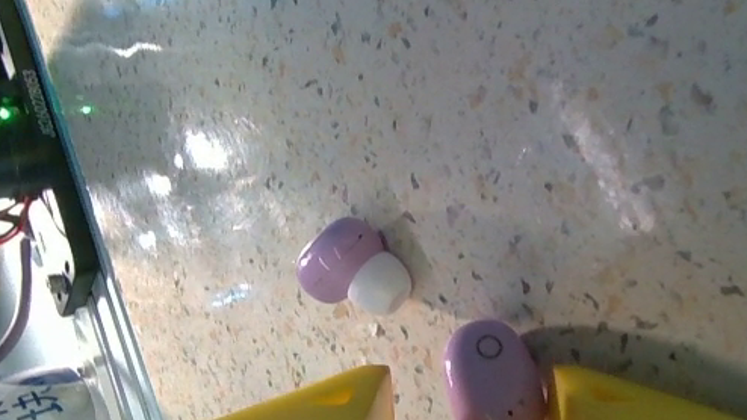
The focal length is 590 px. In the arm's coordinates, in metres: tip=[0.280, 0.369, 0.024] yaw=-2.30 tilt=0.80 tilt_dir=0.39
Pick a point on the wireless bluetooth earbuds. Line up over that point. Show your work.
Wireless bluetooth earbuds: at (493, 384)
Where the gripper would land: (469, 394)
Gap right in the picture ≈ 0.004 m
Gap up in the picture ≈ 0.002 m
Picture right, in the arm's axes = (cos(yaw), sin(yaw)) = (cos(-2.30), sin(-2.30)) = (-0.666, -0.746)
Picture up, in the arm's axes = (-sin(yaw), cos(yaw)) = (0.746, -0.666)
Move = gap right × picture right + gap up × picture up = 0.004 × (-0.666, -0.746) + 0.002 × (0.746, -0.666) = (-0.001, -0.004) m
New position = tip + move = (0.280, 0.369) + (-0.001, -0.004) = (0.279, 0.365) m
Length of the move = √((-0.001)² + (-0.004)²) = 0.004 m
Lined up to begin with (within 0.02 m)? 0.004 < 0.02, so yes
